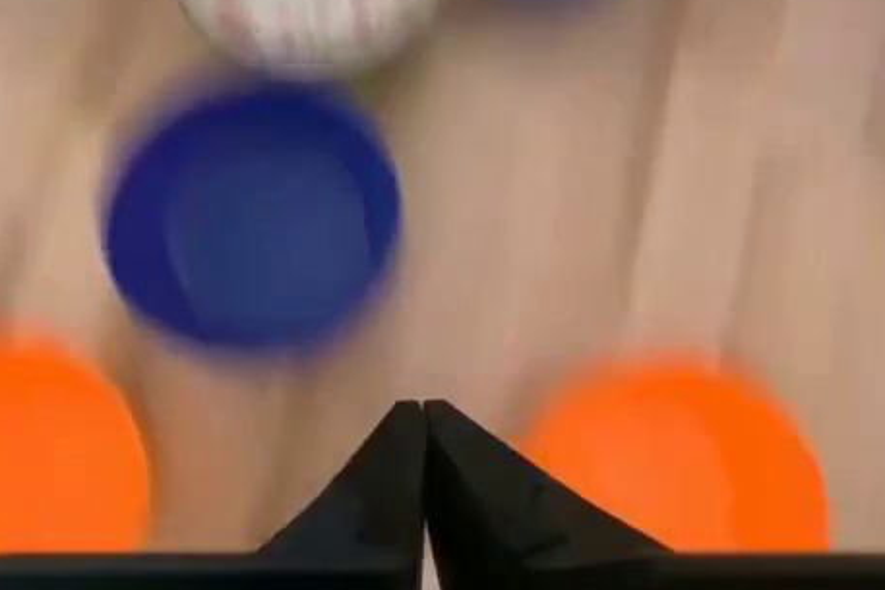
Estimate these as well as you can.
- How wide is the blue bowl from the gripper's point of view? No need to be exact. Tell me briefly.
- The real-world width of the blue bowl is close to 5 inches.
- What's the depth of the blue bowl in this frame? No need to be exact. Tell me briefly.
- From the lens, the blue bowl is about 11 inches away.
